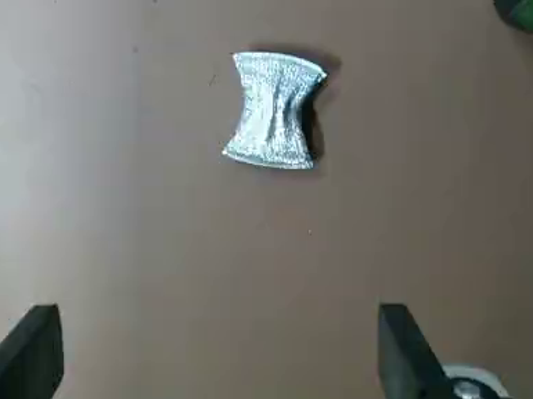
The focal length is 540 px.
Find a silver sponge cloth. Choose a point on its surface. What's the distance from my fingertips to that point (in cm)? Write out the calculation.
Where the fingertips would meet: pixel (224, 309), depth ≈ 15.6 cm
Silver sponge cloth: pixel (277, 81), depth ≈ 54.9 cm
Ahead = object depth − fingertip depth = 54.9 − 15.6 = 39.3 cm
Right of the fingertips ≈ 3.3 cm
Down from the fingertips ≈ -9.6 cm
Distance = √(ahead² + right² + down²) = √(39.3² + 3.3² + (-9.6)²) = 40.6 cm
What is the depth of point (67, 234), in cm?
61.1
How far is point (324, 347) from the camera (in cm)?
63.0
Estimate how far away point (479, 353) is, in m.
0.626
